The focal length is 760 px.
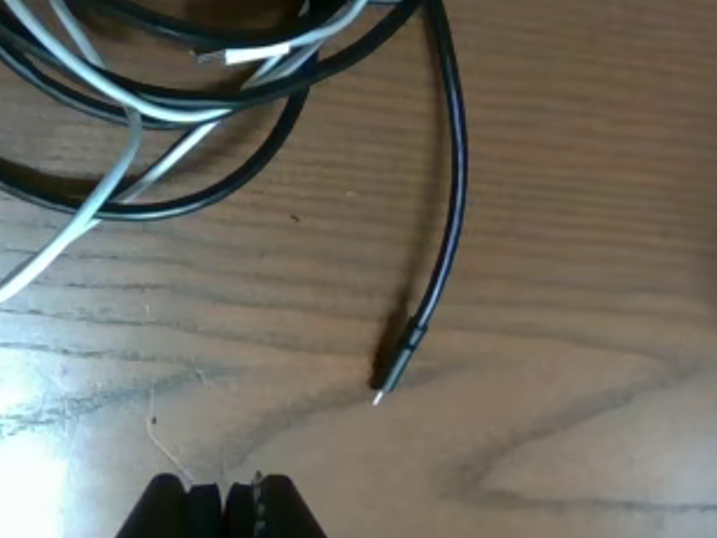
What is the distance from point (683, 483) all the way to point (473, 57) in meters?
0.204

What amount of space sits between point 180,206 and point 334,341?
0.232 ft

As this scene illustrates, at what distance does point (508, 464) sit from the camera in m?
0.290

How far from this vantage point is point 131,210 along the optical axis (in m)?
0.195

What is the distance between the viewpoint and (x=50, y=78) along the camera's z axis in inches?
6.92

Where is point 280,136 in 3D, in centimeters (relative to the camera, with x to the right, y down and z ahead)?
(-2.2, -3.6, 20.6)

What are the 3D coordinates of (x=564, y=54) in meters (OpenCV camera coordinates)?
(0.062, -0.066, 0.246)

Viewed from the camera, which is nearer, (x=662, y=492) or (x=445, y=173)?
(x=445, y=173)

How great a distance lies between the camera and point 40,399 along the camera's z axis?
206mm

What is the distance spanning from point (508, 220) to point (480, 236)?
0.43 inches

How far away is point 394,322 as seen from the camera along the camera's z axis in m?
0.250

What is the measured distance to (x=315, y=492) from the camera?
25.8 centimetres

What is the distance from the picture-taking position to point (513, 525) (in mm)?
302

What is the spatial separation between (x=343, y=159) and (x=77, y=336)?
0.092m

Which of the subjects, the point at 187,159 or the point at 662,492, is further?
the point at 662,492

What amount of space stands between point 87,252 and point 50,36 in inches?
2.54

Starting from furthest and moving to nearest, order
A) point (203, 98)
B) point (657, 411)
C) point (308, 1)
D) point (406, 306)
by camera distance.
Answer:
point (657, 411) > point (406, 306) > point (308, 1) > point (203, 98)

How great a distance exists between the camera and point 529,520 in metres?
0.304

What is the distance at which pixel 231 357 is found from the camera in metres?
0.229

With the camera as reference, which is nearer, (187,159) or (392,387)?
(187,159)

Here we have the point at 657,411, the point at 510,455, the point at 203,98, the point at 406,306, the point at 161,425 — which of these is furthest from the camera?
the point at 657,411

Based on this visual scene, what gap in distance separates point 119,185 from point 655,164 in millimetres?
181

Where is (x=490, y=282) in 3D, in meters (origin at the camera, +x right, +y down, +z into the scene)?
(0.042, 0.004, 0.261)
